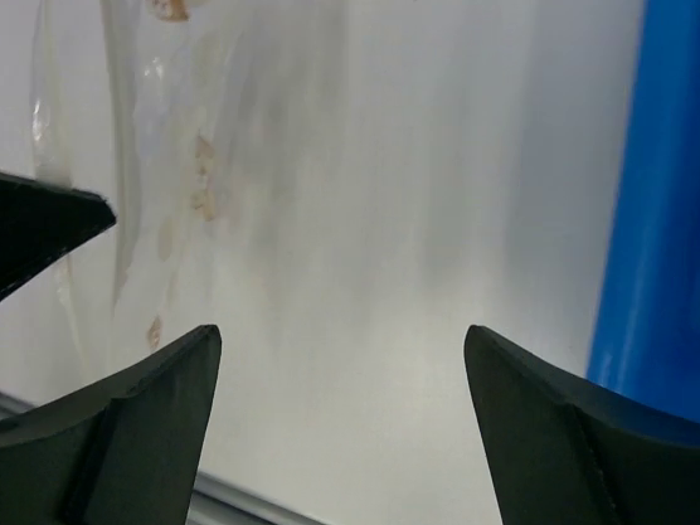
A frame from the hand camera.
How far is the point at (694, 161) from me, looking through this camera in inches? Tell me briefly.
It's 10.3 inches away.
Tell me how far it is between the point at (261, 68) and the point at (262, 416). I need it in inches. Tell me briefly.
I get 11.4 inches.
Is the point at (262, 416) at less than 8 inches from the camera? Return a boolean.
False
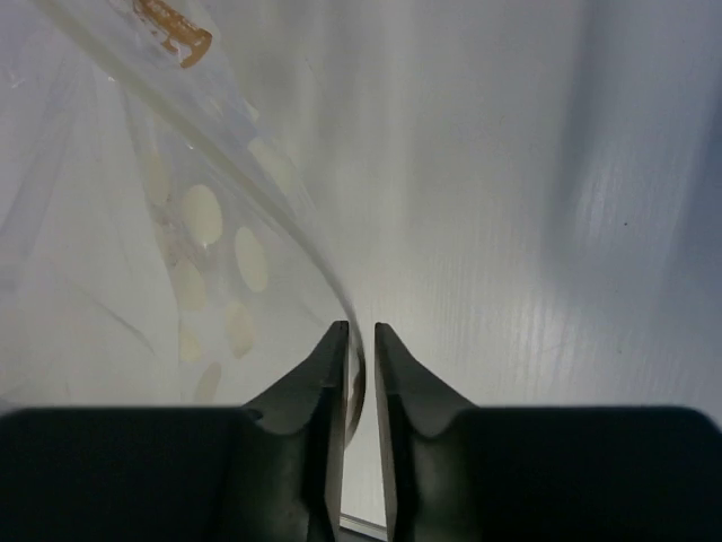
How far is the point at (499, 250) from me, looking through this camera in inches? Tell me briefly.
It's 9.4 inches away.
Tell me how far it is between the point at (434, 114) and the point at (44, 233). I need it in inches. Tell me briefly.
I get 13.2 inches.
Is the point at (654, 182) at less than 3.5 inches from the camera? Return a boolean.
False
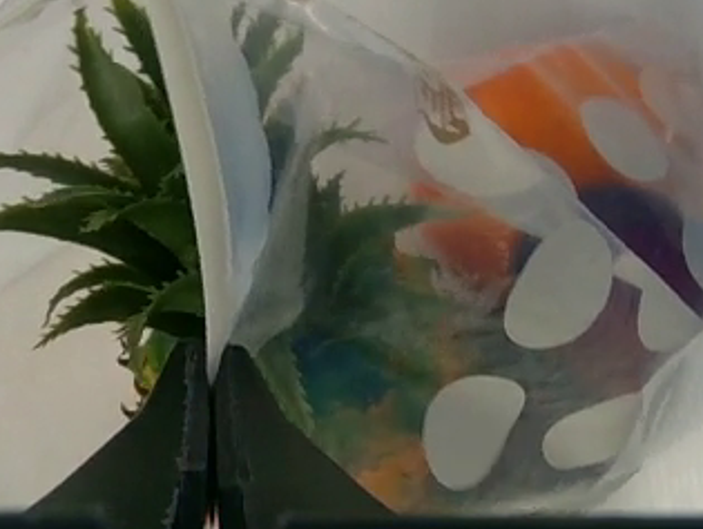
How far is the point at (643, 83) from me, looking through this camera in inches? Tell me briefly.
It's 11.9 inches away.
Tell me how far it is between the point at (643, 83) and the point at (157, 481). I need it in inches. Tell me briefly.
I get 10.2 inches.
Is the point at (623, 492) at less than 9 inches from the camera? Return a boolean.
False
